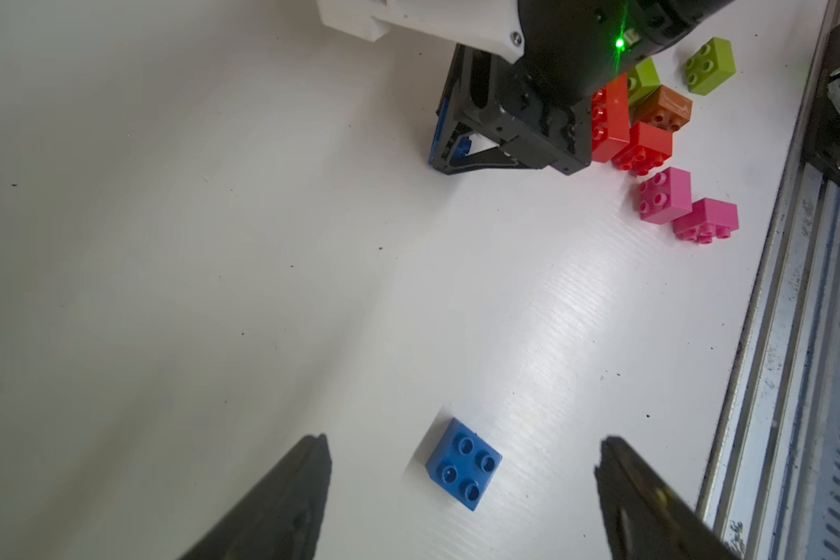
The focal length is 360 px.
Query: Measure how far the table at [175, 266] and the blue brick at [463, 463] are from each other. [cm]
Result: Measured point to point, the table at [175, 266] and the blue brick at [463, 463] are 19.8 cm apart.
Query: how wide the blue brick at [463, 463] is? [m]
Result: The real width of the blue brick at [463, 463] is roughly 0.036 m.
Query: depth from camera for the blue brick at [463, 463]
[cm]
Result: The z-distance from the camera to the blue brick at [463, 463] is 20.7 cm.
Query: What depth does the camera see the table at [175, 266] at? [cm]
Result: Measured from the camera, the table at [175, 266] is 20.5 cm away.
